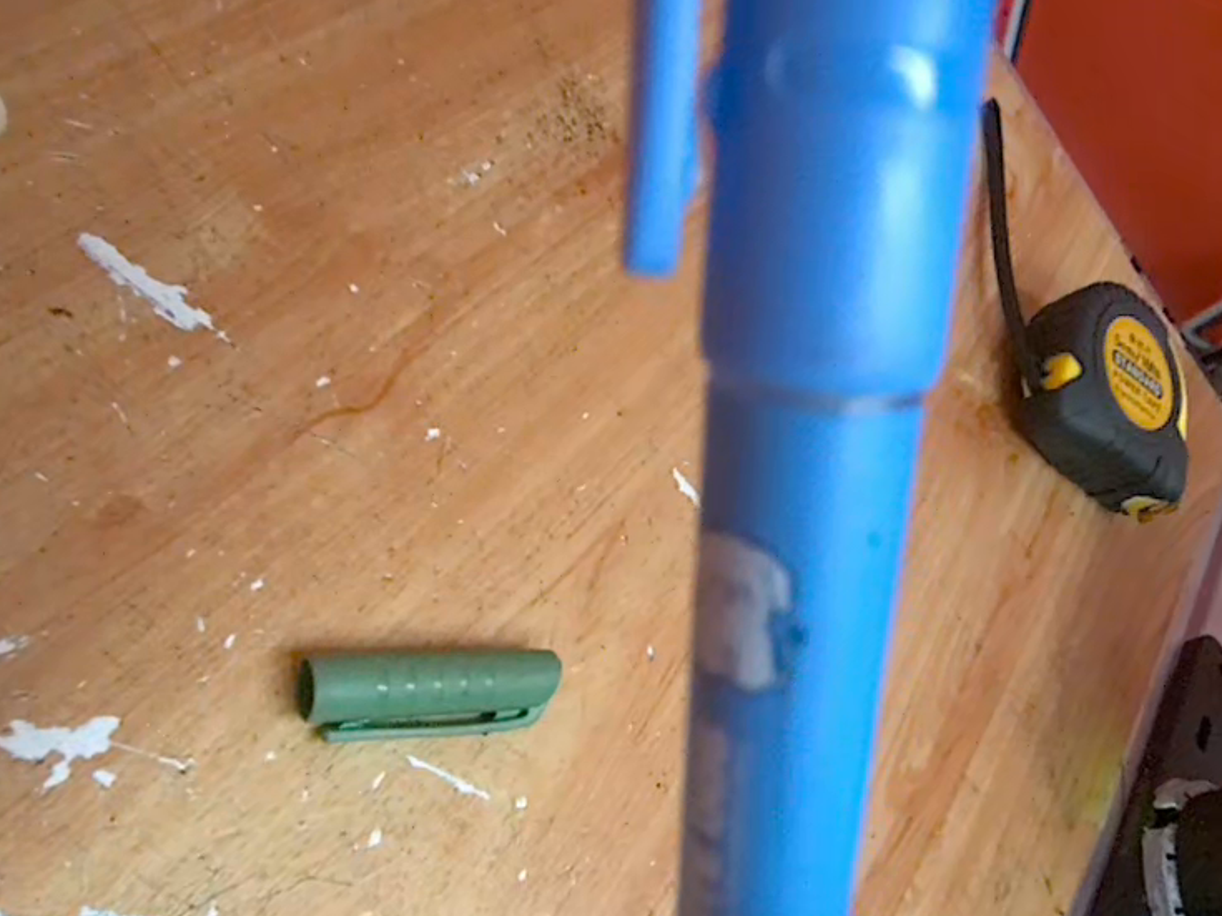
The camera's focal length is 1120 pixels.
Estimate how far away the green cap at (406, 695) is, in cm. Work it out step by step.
Physical size ≈ 5.6 cm
Edges: (300, 698), (558, 691)
Size in the image = √((558 − 300)² + (698 − 691)²) = 258 px
Distance from the camera = focal length × physical size / size in the image = 1120 × 5.6 / 258 = 24.3 cm
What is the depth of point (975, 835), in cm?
34.3
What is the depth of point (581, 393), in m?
0.297
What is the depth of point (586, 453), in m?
0.293
